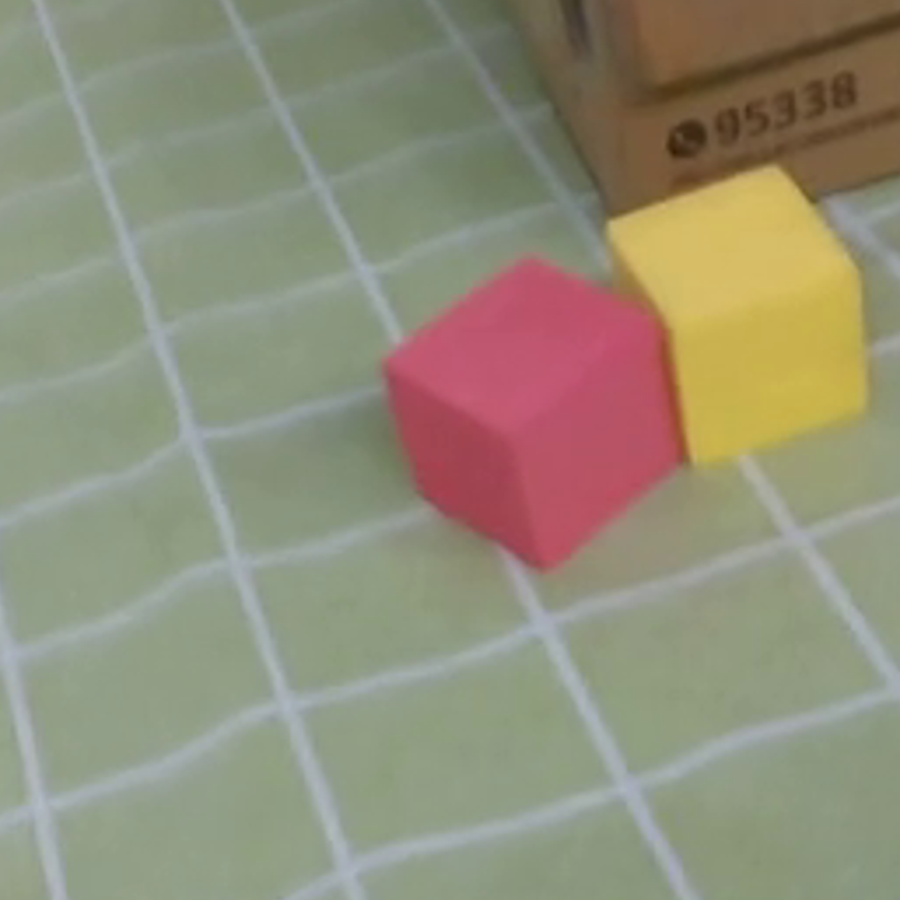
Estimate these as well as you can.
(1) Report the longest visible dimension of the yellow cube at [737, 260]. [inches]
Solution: about 1.9 inches
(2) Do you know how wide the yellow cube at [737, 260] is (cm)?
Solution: about 3.5 centimeters
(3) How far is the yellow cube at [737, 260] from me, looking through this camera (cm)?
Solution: about 38.2 centimeters
